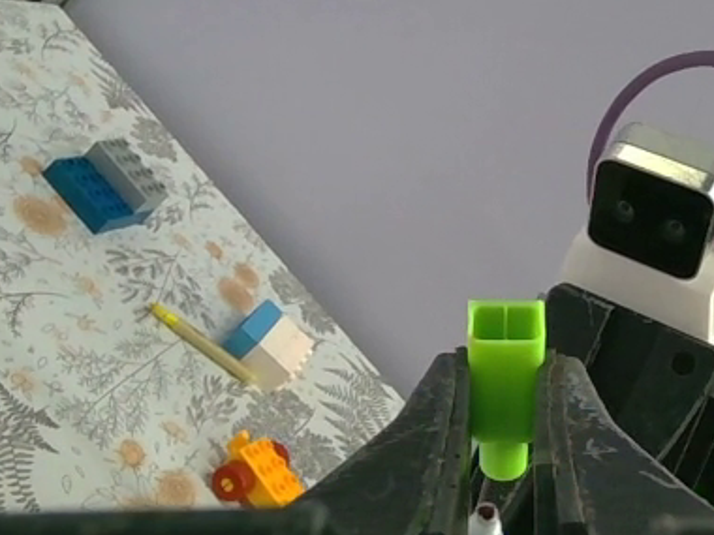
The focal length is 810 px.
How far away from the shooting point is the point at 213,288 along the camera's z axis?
769mm

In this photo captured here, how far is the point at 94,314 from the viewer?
64.2cm

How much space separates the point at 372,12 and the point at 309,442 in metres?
0.42

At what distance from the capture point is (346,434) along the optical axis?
76.1cm

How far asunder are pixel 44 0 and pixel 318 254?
1.254 feet

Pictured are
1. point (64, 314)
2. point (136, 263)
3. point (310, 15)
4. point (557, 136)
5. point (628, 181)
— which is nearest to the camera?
point (628, 181)

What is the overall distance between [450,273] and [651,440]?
627 mm

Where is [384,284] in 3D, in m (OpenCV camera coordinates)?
(0.033, 0.018, 0.883)

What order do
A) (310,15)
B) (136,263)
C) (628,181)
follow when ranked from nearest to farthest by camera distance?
(628,181) < (136,263) < (310,15)

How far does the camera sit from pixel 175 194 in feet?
2.72

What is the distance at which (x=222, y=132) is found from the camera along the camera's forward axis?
0.91 m

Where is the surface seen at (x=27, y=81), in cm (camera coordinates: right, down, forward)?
(-28.3, -16.4, 78.4)

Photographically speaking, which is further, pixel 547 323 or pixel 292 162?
pixel 292 162

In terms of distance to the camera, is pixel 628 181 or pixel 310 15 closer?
pixel 628 181

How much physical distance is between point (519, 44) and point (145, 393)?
0.46m

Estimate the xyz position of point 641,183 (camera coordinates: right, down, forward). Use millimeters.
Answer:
(91, -27, 247)

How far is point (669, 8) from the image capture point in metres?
0.72

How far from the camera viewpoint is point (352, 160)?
0.86 meters

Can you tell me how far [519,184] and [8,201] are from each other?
444mm

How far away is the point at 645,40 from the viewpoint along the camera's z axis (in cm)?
73.2

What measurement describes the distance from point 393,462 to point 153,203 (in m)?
0.67

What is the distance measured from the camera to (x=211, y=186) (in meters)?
0.89

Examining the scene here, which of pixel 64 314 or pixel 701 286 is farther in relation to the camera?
pixel 64 314
